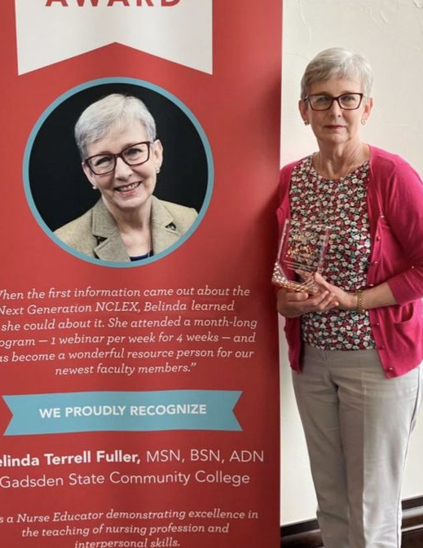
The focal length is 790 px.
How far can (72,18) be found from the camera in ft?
6.96

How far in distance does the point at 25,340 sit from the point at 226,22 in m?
1.06

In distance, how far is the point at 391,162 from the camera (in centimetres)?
207

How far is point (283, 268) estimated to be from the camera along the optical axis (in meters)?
2.14

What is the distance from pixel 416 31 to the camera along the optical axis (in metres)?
2.49

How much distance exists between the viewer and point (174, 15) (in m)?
2.15

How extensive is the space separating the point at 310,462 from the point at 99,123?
3.73ft

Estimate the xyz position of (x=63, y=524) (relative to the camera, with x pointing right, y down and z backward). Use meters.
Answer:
(-0.44, 0.74, -2.32)

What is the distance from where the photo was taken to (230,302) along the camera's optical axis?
2278 mm

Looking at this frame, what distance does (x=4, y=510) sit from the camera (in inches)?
90.4

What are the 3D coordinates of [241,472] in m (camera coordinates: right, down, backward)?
(0.09, 0.58, -2.35)

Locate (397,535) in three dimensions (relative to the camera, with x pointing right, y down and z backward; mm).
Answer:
(506, 714, -2206)

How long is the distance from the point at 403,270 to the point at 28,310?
3.41 feet

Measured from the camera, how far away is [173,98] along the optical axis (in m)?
2.18

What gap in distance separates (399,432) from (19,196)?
4.00 feet

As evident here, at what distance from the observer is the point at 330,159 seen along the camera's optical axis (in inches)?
84.5

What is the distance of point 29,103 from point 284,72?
76 centimetres

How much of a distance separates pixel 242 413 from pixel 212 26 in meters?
1.10
